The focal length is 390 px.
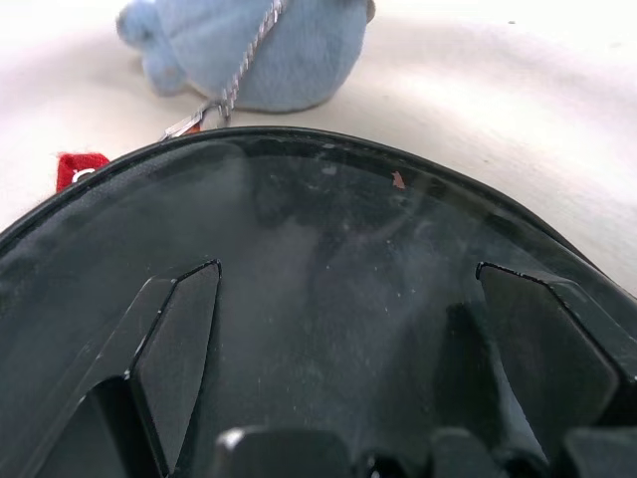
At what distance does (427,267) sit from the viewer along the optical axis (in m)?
0.124

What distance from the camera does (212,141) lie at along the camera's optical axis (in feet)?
0.487

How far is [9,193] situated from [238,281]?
109mm

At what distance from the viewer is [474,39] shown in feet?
0.868

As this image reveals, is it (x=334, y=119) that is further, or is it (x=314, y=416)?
(x=334, y=119)

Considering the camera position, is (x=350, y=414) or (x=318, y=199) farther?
(x=318, y=199)

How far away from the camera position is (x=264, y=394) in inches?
3.76

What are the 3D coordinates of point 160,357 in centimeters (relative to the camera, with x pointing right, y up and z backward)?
(-2.7, -2.0, -6.6)

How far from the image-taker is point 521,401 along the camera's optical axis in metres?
0.083

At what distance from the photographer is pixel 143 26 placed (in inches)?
6.58

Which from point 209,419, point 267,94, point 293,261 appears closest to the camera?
point 209,419

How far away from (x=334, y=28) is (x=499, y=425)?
0.152m

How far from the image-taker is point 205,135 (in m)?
0.149

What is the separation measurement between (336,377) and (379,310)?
2.4 centimetres

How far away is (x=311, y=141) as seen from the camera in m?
0.153

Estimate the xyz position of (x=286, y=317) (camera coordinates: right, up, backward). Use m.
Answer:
(-0.009, -0.022, -0.110)

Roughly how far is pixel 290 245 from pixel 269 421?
54 millimetres

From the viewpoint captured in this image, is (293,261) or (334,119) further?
(334,119)

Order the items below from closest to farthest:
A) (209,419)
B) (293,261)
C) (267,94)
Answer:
(209,419) → (293,261) → (267,94)

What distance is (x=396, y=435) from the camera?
3.67 inches

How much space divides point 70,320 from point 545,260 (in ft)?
0.453

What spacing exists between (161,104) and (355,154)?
103 mm

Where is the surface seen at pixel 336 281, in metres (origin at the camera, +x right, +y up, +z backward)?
(0.005, -0.012, -0.118)
